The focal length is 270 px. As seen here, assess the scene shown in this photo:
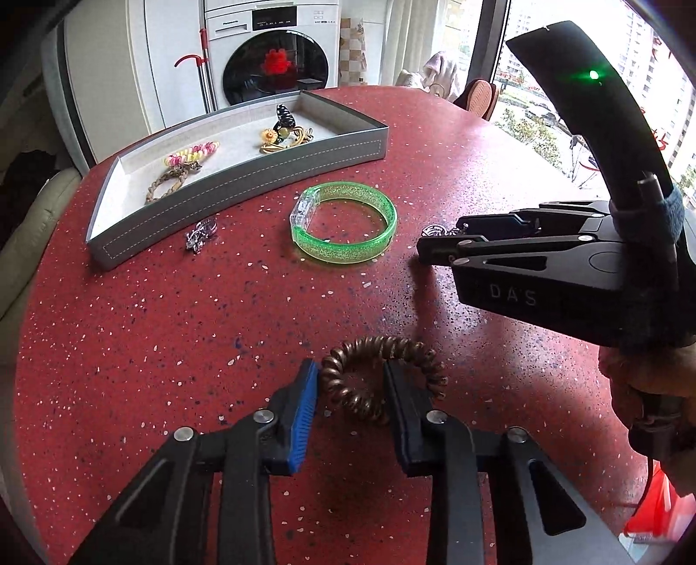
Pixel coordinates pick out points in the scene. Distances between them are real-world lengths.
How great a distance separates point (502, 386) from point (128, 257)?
28.6cm

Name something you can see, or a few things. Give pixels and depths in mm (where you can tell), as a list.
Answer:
- brown spiral hair tie [382,378]
- small silver charm [201,233]: 174 mm
- green glitter bangle [343,222]
- grey jewelry tray [243,191]: 195 mm

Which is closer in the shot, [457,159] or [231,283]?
[231,283]

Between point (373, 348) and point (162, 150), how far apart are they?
379 millimetres

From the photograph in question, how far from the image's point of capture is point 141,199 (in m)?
0.210

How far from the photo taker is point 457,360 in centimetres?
13.7

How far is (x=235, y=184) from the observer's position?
18.5cm

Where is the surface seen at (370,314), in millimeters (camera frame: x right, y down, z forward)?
(11, 9, 151)

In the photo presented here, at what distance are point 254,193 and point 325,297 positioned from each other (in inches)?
4.70

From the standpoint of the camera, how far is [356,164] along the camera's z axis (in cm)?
24.0

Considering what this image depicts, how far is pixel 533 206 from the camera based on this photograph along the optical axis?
23.3cm

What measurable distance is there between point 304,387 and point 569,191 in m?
0.424

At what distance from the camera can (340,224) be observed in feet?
0.625

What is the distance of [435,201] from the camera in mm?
216

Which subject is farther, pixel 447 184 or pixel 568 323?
pixel 447 184

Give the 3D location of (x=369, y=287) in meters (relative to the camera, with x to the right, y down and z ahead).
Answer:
(0.011, -0.006, 0.161)

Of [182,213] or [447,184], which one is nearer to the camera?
[182,213]

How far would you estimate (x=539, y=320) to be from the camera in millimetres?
74
